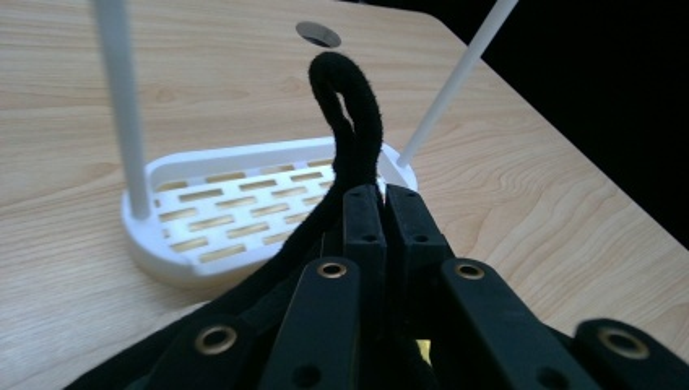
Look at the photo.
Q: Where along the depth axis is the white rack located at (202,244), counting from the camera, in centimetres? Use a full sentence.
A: Seen from the camera, the white rack located at (202,244) lies at a depth of 17 cm.
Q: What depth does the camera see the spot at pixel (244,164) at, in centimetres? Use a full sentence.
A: From where the picture was taken, the spot at pixel (244,164) is about 20 cm away.
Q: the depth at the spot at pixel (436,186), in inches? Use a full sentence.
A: Looking through the camera, the spot at pixel (436,186) is about 11 in away.
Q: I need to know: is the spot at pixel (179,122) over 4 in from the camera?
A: yes
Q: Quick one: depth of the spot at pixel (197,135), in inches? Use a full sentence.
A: Measured from the camera, the spot at pixel (197,135) is 9 in away.
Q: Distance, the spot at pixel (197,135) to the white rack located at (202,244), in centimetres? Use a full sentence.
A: The spot at pixel (197,135) and the white rack located at (202,244) sit about 9 cm from each other.
